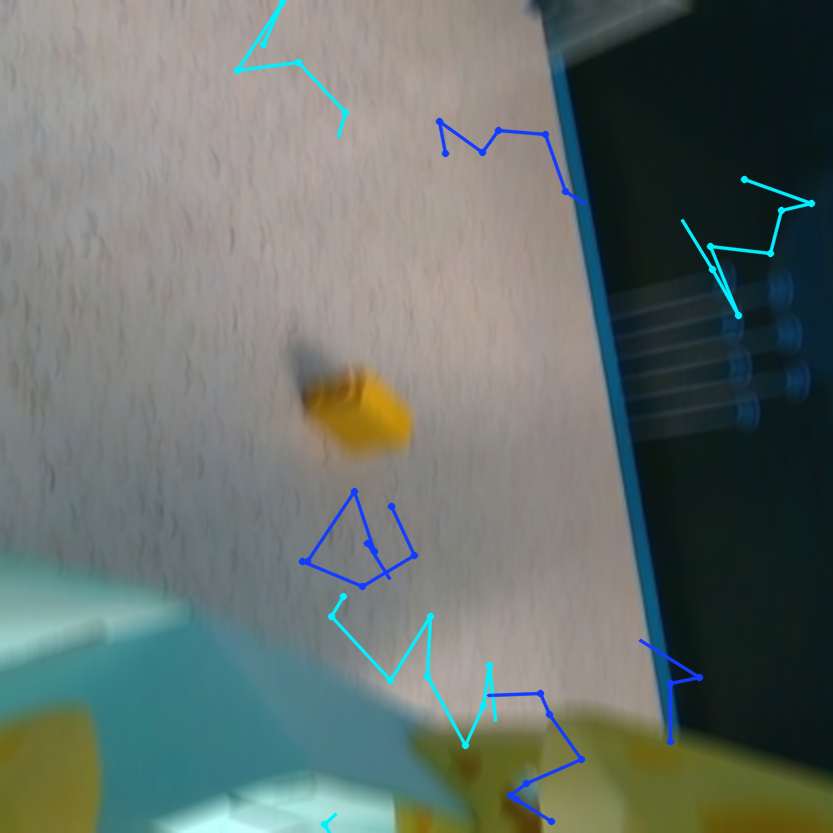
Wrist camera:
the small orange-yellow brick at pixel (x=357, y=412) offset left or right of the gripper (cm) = right: 1.6
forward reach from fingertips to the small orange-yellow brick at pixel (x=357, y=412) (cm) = 25.5
